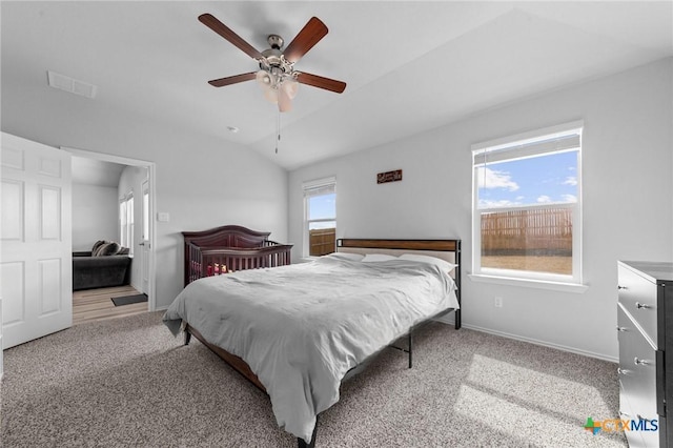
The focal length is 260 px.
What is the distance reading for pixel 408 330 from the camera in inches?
81.2

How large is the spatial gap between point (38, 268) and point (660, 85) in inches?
229

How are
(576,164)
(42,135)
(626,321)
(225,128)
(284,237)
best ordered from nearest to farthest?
1. (626,321)
2. (576,164)
3. (42,135)
4. (225,128)
5. (284,237)

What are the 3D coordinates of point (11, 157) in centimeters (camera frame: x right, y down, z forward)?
(-306, -63, 248)

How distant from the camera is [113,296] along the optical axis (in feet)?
14.9

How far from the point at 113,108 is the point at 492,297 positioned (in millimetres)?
5164

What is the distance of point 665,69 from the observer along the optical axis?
2.01m

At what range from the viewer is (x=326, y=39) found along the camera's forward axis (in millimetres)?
2199

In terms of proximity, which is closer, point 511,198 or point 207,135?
point 511,198

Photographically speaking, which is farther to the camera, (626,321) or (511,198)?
(511,198)

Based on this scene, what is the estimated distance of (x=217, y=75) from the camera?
8.91ft

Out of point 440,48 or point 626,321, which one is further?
point 440,48

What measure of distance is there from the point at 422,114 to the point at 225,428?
3.37m

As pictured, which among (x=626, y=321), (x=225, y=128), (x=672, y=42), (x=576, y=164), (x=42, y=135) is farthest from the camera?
(x=225, y=128)

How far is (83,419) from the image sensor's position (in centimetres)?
156

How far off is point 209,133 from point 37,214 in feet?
7.52

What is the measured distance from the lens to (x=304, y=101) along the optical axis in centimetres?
324

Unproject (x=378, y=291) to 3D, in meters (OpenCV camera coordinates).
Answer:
(0.31, 0.51, 1.99)

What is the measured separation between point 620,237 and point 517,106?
59.0 inches

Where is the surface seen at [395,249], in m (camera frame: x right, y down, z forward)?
(0.81, 0.35, 3.60)

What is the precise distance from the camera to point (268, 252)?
13.3 feet

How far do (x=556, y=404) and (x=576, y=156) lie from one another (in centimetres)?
210

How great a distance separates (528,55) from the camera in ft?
7.06
